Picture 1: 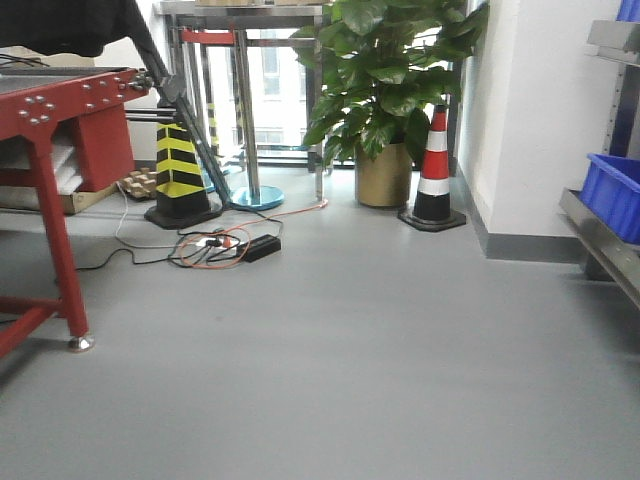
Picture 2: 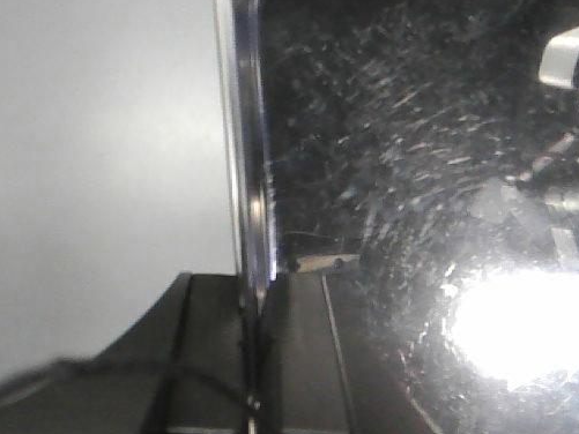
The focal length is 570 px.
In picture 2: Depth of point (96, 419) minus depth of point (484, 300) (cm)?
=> about -11.2 centimeters
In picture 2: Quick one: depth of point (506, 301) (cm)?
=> about 17.5 centimeters
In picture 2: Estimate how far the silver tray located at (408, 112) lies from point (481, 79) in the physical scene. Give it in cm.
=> about 2.2 centimeters
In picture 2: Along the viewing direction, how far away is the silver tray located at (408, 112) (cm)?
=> about 16.5 centimeters
